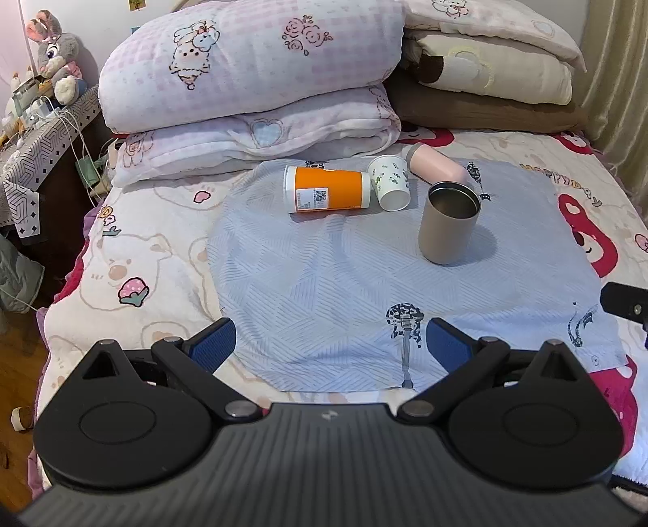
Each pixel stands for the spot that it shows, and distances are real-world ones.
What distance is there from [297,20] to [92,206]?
45.58 inches

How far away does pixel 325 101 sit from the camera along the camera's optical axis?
1.805 ft

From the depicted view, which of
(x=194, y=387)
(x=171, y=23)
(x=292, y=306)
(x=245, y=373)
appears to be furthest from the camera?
(x=171, y=23)

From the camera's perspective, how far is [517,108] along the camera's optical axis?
2.099 feet

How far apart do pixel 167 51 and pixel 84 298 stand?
486mm

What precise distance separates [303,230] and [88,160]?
1.069 meters

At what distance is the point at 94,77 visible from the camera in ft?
2.854

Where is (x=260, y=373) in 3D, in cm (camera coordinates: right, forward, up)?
(-8.2, 34.6, -15.4)

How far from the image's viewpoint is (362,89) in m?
0.565

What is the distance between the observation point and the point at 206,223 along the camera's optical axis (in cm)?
53.2

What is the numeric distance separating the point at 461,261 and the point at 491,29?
1.889 feet

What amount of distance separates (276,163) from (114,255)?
38.2 centimetres

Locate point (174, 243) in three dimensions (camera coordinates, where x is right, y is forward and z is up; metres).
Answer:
(-0.279, 0.504, 0.011)

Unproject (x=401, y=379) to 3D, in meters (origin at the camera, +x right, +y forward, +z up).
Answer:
(0.091, 0.340, -0.159)

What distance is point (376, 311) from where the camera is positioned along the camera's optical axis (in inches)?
15.44

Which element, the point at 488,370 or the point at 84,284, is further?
the point at 84,284

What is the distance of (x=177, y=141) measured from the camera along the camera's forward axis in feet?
1.751

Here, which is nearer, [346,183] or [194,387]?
[194,387]

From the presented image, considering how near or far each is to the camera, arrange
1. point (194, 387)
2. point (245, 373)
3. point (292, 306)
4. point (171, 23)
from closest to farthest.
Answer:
point (194, 387) → point (245, 373) → point (292, 306) → point (171, 23)

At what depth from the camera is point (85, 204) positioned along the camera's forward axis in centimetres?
97.1

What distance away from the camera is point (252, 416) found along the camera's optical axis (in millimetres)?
55

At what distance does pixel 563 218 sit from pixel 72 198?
1584 millimetres
